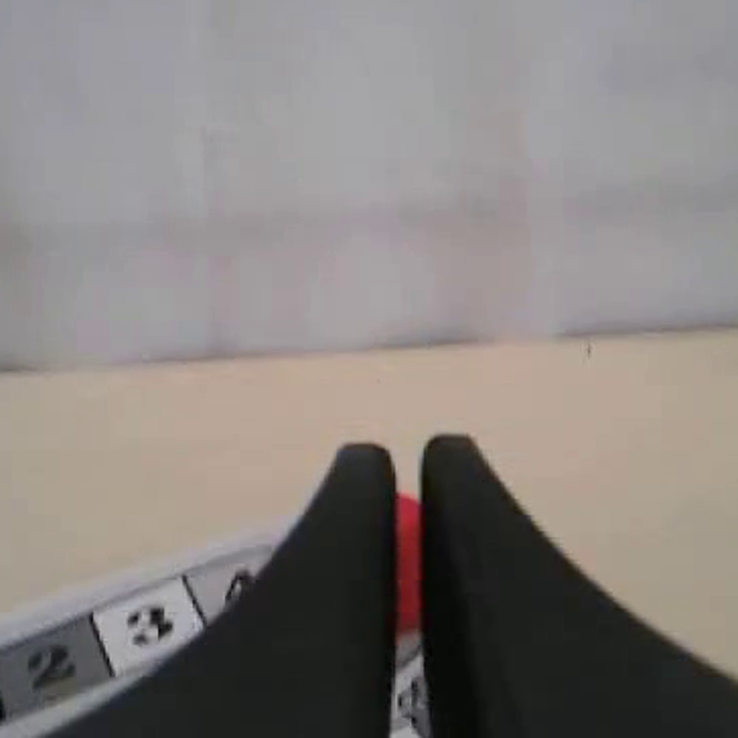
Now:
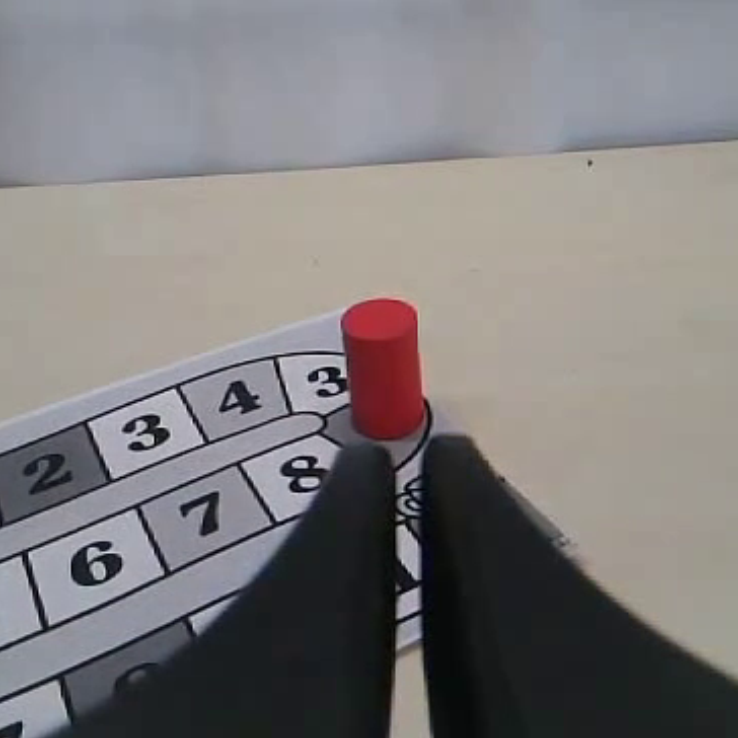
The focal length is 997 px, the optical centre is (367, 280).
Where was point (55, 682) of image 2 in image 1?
out of view
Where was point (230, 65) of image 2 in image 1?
[241, 257]
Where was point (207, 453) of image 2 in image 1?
hidden
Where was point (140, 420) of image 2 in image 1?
[145, 612]
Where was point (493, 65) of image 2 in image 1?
[491, 258]
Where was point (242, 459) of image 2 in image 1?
hidden
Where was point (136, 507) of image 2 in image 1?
hidden
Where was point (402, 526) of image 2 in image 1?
[406, 728]
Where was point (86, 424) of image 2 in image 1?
[90, 615]
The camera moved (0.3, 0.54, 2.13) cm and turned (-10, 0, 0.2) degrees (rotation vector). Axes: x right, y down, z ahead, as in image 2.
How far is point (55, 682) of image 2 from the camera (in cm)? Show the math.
In image 1: out of view, so can't triangulate
Depth ≈ 34.8 cm
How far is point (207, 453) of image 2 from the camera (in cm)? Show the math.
In image 1: hidden, so can't triangulate
Depth ≈ 44.8 cm
